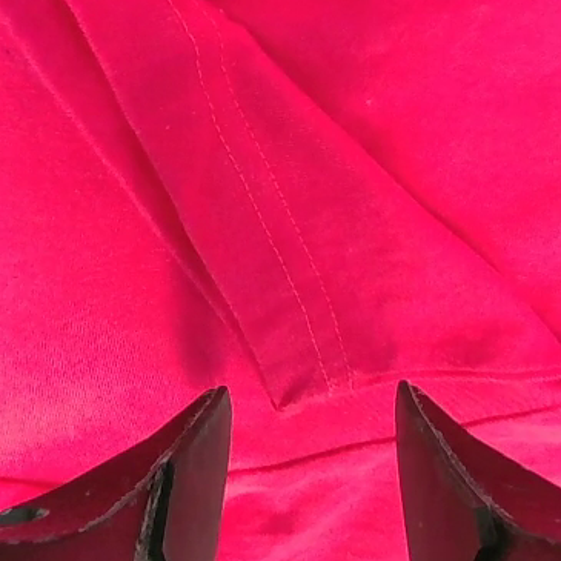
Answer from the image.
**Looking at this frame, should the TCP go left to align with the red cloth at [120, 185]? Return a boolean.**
true

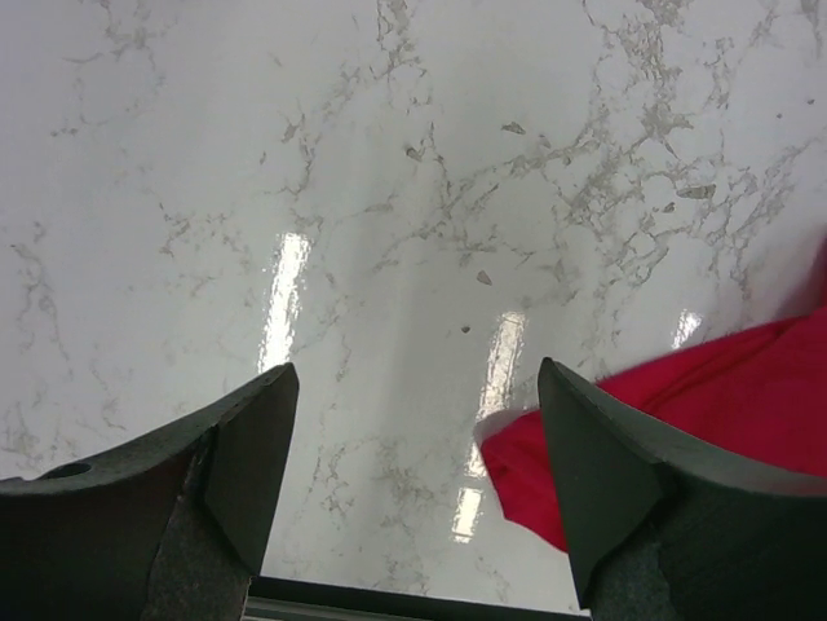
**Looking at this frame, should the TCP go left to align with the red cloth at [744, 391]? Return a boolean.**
false

